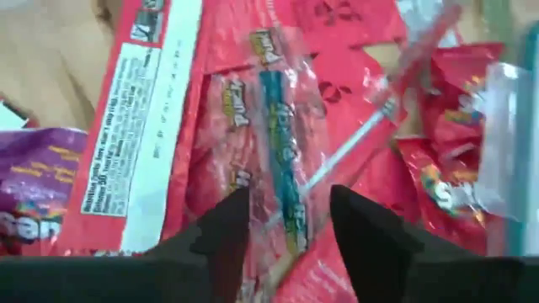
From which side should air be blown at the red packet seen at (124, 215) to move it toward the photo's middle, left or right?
left
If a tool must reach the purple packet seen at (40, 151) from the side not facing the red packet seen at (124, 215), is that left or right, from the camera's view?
left
